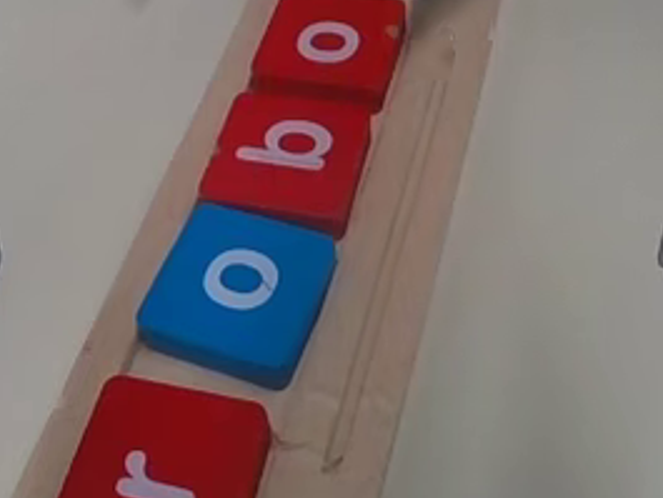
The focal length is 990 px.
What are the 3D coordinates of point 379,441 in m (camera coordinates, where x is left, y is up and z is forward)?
(-0.008, -0.033, 0.173)

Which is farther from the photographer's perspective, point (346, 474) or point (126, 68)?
point (126, 68)

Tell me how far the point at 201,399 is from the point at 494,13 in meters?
0.117

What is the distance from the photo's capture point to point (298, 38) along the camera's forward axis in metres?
0.219

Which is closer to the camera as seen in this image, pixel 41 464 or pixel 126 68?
pixel 41 464

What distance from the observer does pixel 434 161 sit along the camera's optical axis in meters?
0.207

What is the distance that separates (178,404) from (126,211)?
0.052m

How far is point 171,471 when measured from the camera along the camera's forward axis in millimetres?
162

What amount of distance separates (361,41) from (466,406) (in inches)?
3.36

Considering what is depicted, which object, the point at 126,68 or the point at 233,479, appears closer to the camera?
the point at 233,479

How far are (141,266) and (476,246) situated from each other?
66mm

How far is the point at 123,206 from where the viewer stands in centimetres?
20.6

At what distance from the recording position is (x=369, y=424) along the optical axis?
0.175 meters

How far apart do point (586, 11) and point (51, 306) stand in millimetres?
137

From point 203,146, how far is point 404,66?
49 millimetres

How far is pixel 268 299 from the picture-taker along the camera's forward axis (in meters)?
0.179

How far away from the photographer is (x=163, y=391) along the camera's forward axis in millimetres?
170

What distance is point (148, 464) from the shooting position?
0.534 feet

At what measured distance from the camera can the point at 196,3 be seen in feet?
0.788

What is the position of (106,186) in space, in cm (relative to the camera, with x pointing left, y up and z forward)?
(4.9, 1.3, 20.9)

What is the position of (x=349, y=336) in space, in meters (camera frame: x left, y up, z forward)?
(-0.003, -0.016, 0.184)
